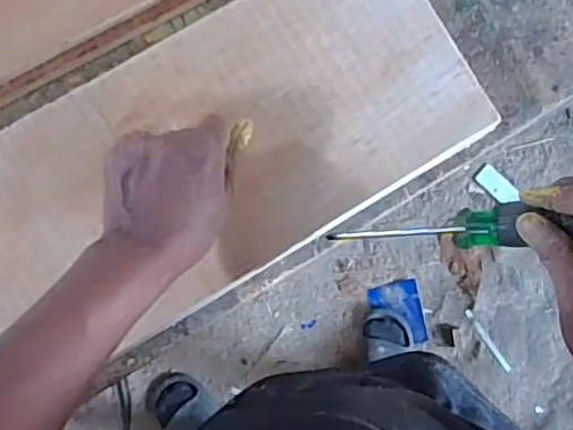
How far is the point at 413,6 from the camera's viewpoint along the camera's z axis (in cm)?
56.7

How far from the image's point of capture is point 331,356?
142.8cm

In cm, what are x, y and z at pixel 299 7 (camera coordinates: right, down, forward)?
(1.5, -17.4, 57.6)

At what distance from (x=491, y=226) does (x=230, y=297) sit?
25.8 centimetres

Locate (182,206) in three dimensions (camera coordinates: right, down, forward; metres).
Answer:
(-0.069, -0.005, 0.488)

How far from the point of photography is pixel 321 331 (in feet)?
4.67

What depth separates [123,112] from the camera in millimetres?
587

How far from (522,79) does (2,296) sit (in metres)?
0.48

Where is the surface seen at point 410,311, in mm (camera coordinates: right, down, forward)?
(270, 208, 1391)

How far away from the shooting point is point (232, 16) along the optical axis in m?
0.58

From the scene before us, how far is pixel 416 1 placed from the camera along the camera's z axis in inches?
22.36

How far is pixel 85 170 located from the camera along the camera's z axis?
23.13 inches

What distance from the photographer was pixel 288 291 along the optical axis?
140.9 centimetres

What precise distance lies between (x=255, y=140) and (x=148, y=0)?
161 millimetres

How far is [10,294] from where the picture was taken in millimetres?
583

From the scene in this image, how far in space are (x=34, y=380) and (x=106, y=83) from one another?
0.27m
